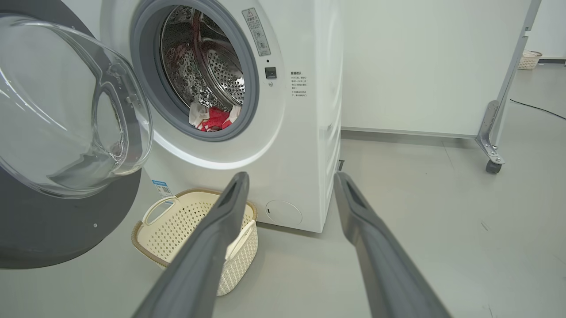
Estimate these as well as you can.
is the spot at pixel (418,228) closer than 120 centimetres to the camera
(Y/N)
Y
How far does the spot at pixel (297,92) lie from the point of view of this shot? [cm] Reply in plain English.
38.3 centimetres.
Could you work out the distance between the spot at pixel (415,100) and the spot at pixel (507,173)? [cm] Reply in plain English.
~40.9 centimetres
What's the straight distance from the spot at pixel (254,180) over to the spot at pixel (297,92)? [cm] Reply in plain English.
25.2 centimetres or so.
